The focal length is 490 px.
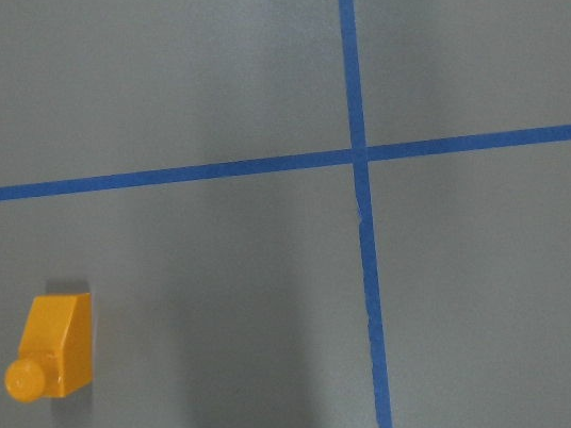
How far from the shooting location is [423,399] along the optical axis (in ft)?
1.056

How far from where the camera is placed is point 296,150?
1.102 feet

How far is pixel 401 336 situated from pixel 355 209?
0.296ft

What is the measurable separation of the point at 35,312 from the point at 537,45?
37.3cm

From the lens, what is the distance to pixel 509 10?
32.3cm

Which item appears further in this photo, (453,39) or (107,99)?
(107,99)

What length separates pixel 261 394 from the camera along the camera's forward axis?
13.16 inches

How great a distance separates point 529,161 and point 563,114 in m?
0.036

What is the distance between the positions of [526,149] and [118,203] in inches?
10.95

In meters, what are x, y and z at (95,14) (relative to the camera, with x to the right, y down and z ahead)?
(-0.136, -0.143, 0.355)

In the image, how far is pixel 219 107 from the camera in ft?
1.125

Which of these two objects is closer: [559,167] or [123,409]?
[559,167]

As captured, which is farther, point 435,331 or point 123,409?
point 123,409

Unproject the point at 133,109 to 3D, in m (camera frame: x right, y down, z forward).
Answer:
(-0.107, -0.074, 0.350)

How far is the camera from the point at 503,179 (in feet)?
1.050

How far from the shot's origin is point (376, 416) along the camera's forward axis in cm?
32.5

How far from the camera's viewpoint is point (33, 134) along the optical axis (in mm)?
358

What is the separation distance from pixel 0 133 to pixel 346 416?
0.317 metres

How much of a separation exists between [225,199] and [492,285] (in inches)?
7.35

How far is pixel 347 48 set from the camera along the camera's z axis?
33.4 centimetres

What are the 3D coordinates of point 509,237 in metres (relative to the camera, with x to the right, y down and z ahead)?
(0.146, 0.016, 0.319)
